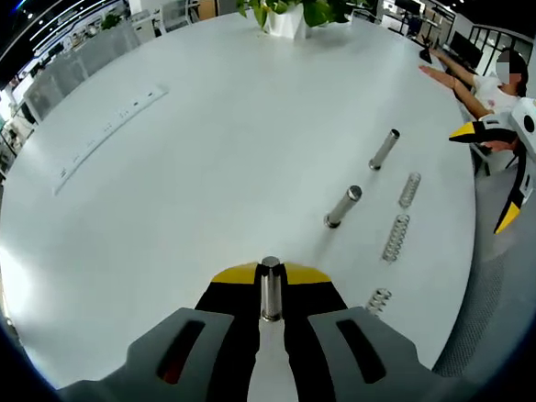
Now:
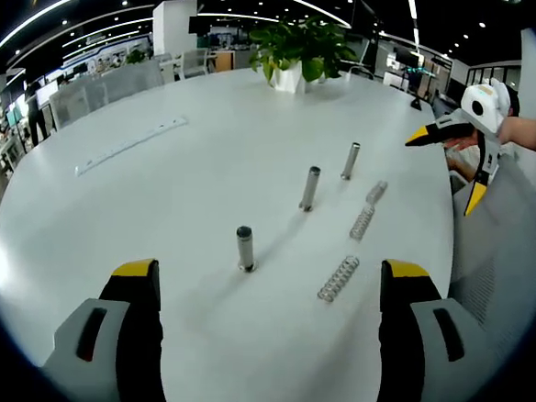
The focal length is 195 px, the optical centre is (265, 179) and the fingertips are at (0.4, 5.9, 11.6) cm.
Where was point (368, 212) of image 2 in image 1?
[404, 221]
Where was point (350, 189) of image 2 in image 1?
[380, 182]
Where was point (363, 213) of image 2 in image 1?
[399, 222]
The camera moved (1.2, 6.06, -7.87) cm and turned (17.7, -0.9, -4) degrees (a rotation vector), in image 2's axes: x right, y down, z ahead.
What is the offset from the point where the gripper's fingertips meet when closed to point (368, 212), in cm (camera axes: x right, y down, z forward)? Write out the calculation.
Same point in image 1: (404, 221)
Lens distortion: too large to triangulate
Depth ≈ 22.1 cm
Right of the camera ≈ 13.1 cm
Down from the camera ≈ 4.1 cm
From the fingertips = (right, down, depth) − fingertips = (13.1, 4.1, 22.1) − (0.4, 5.9, 11.6) = (12.7, -1.8, 10.5) cm
Between the fingers? no
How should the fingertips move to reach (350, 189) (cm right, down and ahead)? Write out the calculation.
Same point in image 1: (380, 182)
Lens distortion: large, but it has little effect on this depth
Without the rotation = (380, 182) rotated by (-17.7, 0.9, 4) degrees = (389, 254)
Shift in y = 254 − 189 = 65 px
Pixels from centre = 254 − 179 = 75 px
Depth = (focal length × move down − pixels from centre × move ahead) / shift = (195 × 6.06 − 75 × (-7.87)) / 65 = (1181.7 − (-590.25)) / 65 = 1771.95 / 65 = 27.3 cm
Right of the camera ≈ 12.7 cm
Down from the camera ≈ 1.4 cm
From the fingertips = (right, down, depth) − fingertips = (12.7, 1.4, 27.3) − (0.4, 5.9, 11.6) = (12.3, -4.5, 15.7) cm
Between the fingers? no
